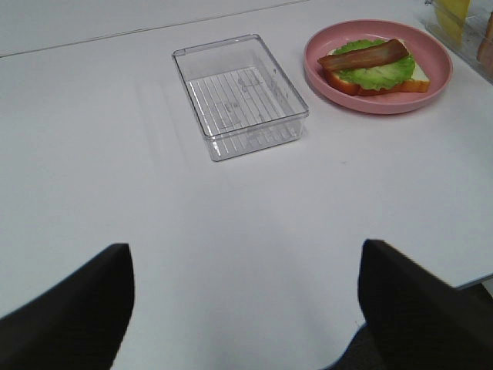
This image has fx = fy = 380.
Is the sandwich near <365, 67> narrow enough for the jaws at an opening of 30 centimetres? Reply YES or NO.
YES
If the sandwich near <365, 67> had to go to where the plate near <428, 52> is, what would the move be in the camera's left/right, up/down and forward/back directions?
right by 10.6 centimetres, then up by 3.2 centimetres, then forward by 3.6 centimetres
